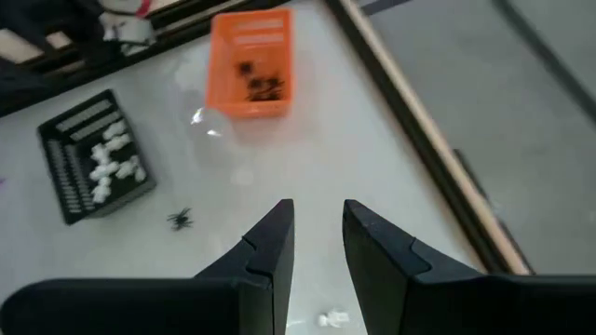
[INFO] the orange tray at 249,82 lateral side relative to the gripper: left
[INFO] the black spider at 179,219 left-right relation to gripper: left
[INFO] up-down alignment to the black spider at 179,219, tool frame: 0.150 meters down
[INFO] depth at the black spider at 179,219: 0.403 meters
